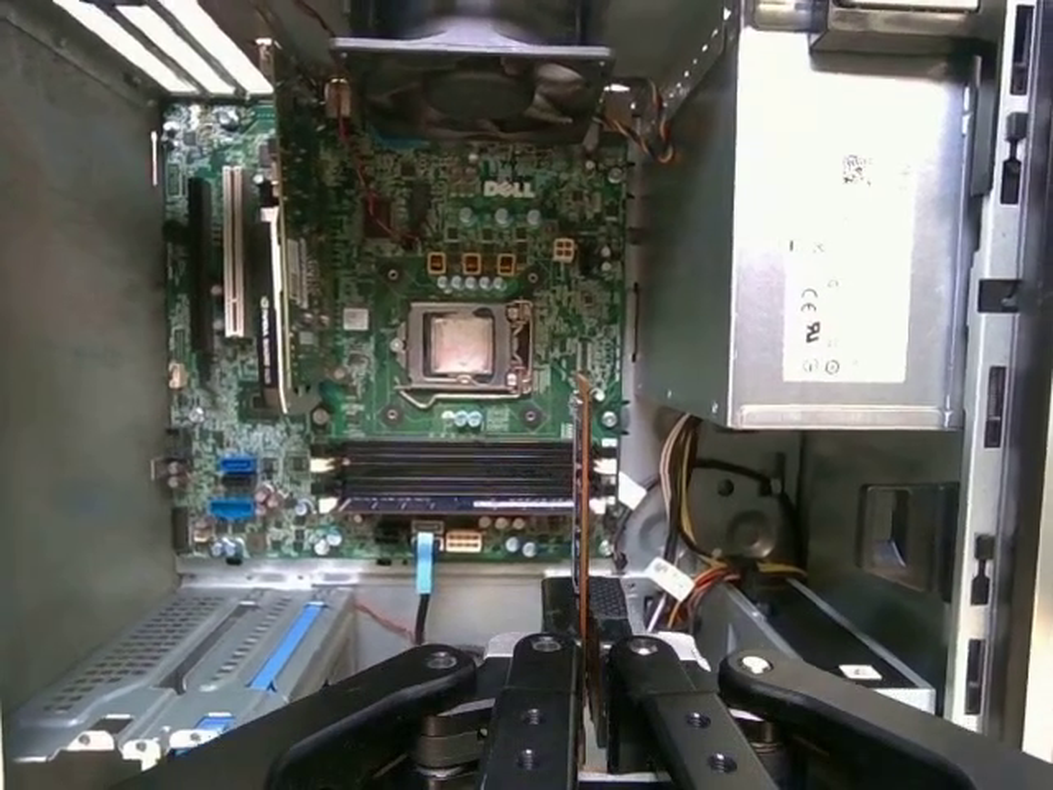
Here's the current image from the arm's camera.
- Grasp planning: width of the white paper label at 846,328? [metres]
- The white paper label at 846,328: about 0.043 metres.
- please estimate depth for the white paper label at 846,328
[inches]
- Its depth is about 8.5 inches.
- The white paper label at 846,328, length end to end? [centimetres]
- Maybe 7.5 centimetres.
